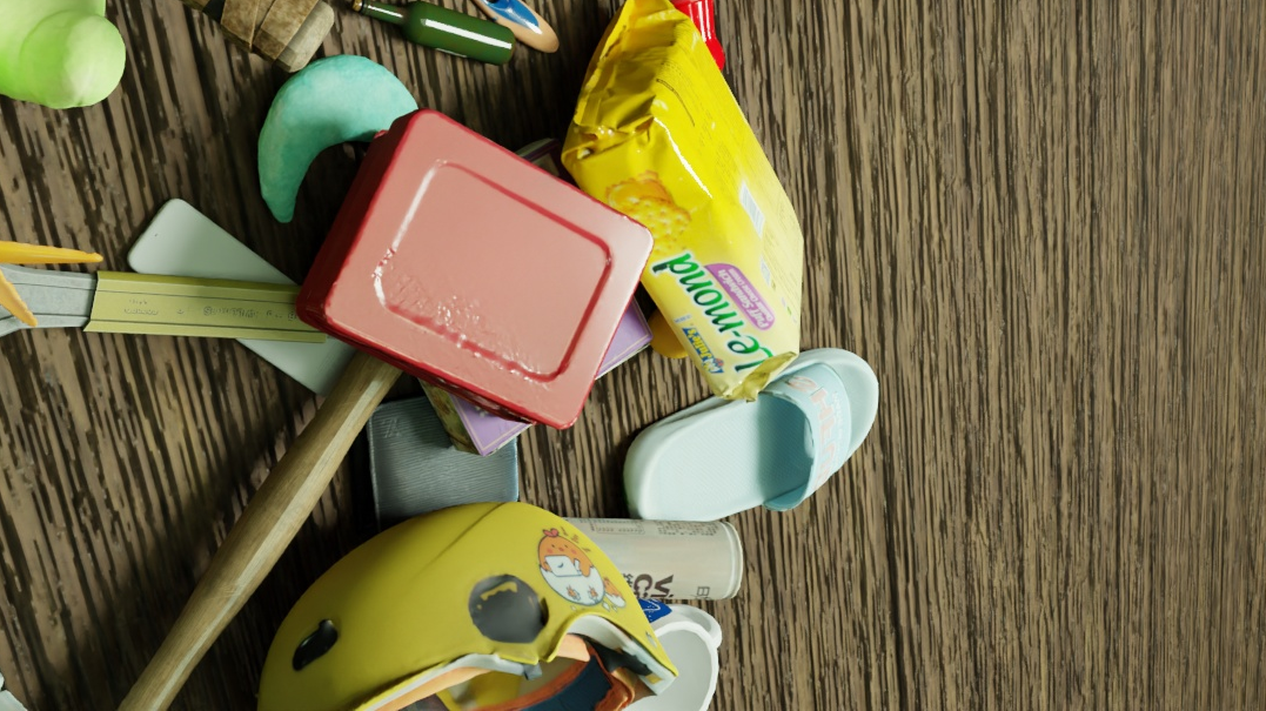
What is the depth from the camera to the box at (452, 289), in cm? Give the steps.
Edges: (339, 207), (612, 338)
Actual span across the line of sight ≈ 16.4 cm
Span in the image = sqrt((612 - 339)^2 + (338 - 207)^2) = 303 px
Focal length ≈ 1080 px
Depth = focal length * actual span / span in the image = 1080 * 16.4 / 303 = 58.5 cm
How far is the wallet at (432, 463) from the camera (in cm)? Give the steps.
Edges: (368, 462), (519, 462)
Actual span across the line of sight ≈ 9.5 cm
Span in the image = 519 - 368 = 151 px
Depth = focal length * actual span / span in the image = 1080 * 9.5 / 151 = 67.9 cm
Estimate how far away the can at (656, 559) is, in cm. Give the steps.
Edges: (568, 521), (734, 527)
Actual span across the line of sight ≈ 11.4 cm
Span in the image = sqrt((734 - 568)^2 + (527 - 521)^2) = 166 px
Depth = focal length * actual span / span in the image = 1080 * 11.4 / 166 = 74.2 cm
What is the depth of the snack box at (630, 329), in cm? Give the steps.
Edges: (518, 151), (623, 363)
Actual span across the line of sight ≈ 14.6 cm
Span in the image = sqrt((623 - 518)^2 + (363 - 151)^2) = 237 px
Depth = focal length * actual span / span in the image = 1080 * 14.6 / 237 = 66.5 cm
